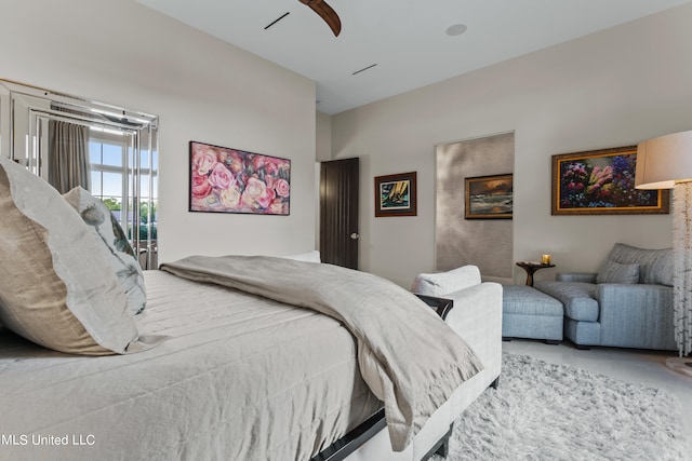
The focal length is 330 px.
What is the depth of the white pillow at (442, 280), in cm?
172.8
